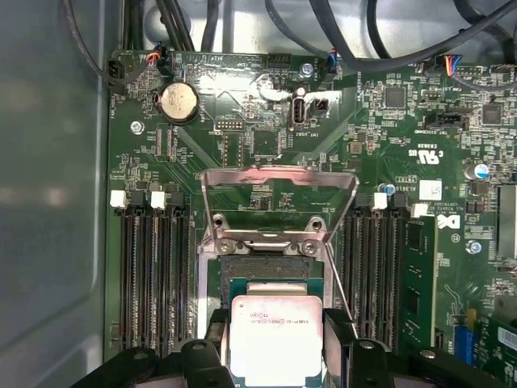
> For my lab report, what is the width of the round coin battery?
2.3 centimetres.
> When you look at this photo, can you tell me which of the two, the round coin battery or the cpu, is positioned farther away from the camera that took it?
The round coin battery.
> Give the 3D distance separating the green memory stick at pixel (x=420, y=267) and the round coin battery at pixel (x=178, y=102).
15.7 centimetres.
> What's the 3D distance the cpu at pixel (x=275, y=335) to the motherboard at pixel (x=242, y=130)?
11.0 centimetres.
